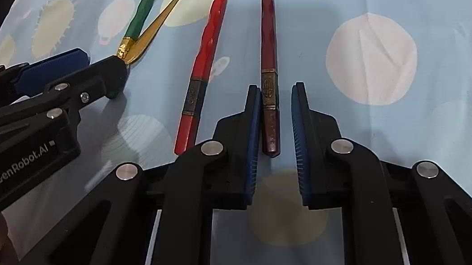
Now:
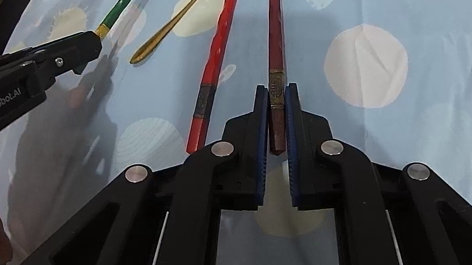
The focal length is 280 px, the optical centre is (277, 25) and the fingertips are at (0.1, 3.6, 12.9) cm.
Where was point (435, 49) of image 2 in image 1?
[446, 41]
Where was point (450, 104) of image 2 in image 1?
[462, 100]
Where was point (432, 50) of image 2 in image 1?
[442, 43]
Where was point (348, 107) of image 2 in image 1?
[352, 104]
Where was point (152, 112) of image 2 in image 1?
[139, 108]
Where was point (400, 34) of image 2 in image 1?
[408, 25]
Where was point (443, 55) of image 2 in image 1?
[454, 47]
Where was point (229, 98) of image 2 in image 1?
[221, 92]
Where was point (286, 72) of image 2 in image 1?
[278, 71]
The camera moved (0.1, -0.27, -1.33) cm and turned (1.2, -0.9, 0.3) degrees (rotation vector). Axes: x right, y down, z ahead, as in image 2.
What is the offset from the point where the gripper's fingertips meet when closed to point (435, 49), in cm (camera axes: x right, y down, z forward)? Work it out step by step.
In image 1: (446, 41)
Lens distortion: too large to triangulate
Estimated depth ≈ 13.7 cm
Right of the camera ≈ 8.8 cm
Down from the camera ≈ 1.3 cm
Offset = (right, down, depth) − fingertips = (8.8, 1.3, 13.7) − (0.1, 3.6, 12.9) = (8.7, -2.3, 0.8) cm
Between the fingers? no
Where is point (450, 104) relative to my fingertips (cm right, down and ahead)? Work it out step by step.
In image 1: (462, 100)
Lens distortion: too large to triangulate
Estimated depth ≈ 11.9 cm
Right of the camera ≈ 8.9 cm
Down from the camera ≈ 4.0 cm
Offset = (right, down, depth) − fingertips = (8.9, 4.0, 11.9) − (0.1, 3.6, 12.9) = (8.8, 0.4, -1.0) cm
Between the fingers? no
